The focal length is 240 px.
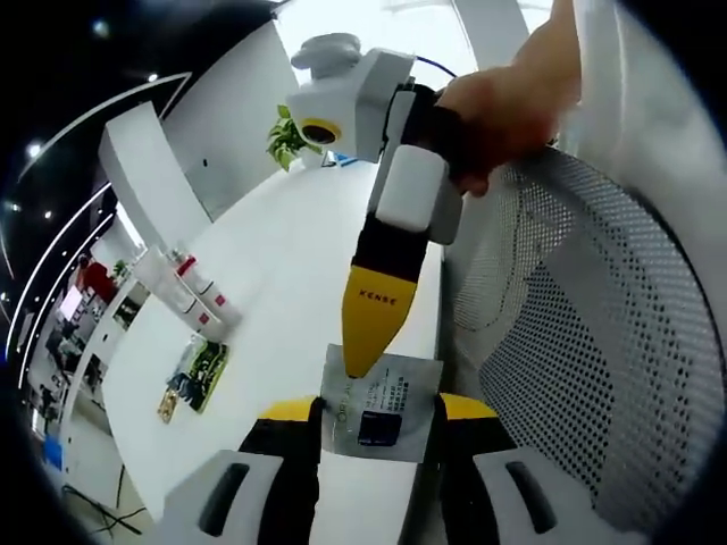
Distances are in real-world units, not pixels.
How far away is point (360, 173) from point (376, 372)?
2.279 feet

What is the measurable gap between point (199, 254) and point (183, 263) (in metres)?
0.581

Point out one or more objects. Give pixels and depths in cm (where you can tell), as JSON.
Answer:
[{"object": "white mesh chair", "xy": [591, 341]}, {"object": "flat grey sachet", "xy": [391, 400], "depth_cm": 10.5}, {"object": "green packet", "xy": [200, 376], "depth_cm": 27.0}, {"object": "potted plant", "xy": [290, 136], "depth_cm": 87.7}, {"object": "white table", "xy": [295, 251], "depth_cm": 43.1}]

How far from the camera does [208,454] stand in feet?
0.581

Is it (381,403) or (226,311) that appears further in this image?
(226,311)

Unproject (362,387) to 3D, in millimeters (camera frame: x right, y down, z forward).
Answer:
(-5, 47, 107)

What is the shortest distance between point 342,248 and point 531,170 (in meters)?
0.299

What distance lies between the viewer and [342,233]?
0.420 metres

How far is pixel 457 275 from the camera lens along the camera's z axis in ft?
0.851

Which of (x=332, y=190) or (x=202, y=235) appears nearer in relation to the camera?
(x=332, y=190)

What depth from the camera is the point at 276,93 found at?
172.2 centimetres

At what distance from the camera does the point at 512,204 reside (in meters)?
0.169

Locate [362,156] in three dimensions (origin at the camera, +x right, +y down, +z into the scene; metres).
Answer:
(-0.007, -0.086, 0.140)

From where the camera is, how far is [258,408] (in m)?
0.214

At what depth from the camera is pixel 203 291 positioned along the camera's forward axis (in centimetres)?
28.5

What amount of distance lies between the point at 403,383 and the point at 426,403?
0.053 ft

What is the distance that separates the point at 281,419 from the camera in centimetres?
8.3

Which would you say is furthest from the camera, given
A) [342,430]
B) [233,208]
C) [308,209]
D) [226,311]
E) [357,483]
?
[233,208]
